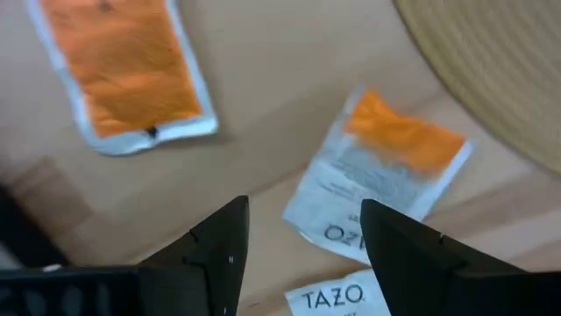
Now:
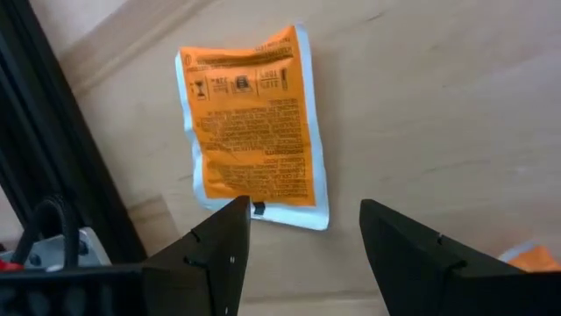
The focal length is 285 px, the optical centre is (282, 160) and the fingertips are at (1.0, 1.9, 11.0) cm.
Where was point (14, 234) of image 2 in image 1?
out of view
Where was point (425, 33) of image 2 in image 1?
out of view
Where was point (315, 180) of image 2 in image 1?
[196, 88]
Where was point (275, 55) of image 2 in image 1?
out of view
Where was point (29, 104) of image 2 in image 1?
out of view
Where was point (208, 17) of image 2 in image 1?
out of view
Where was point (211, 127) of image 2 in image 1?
[84, 58]
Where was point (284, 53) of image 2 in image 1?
out of view
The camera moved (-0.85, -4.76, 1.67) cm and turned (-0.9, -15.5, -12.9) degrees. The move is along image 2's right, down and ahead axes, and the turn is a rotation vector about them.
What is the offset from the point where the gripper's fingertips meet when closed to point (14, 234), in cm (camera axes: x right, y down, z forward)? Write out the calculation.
In image 1: out of view, so can't triangulate
Estimated depth ≈ 21.4 cm
Right of the camera ≈ -20.4 cm
Down from the camera ≈ 5.6 cm
From the fingertips = (right, down, depth) - fingertips = (-20.4, 5.6, 21.4) - (1.0, 1.9, 11.0) = (-21.4, 3.7, 10.4) cm
Would the fingertips close on that exact spot? no
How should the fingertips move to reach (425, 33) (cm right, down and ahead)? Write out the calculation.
In image 1: out of view, so can't triangulate
Estimated depth ≈ 9.4 cm
Right of the camera = (x - centre x) × depth / focal length = (425 - 282) × 9.4 / 285 = 4.7 cm
Down from the camera = (y - centre y) × depth / focal length = (33 - 160) × 9.4 / 285 = -4.2 cm
From the fingertips = (right, down, depth) - fingertips = (4.7, -4.2, 9.4) - (1.0, 1.9, 11.0) = (3.7, -6.1, -1.6) cm
Would the fingertips close on that exact spot? no
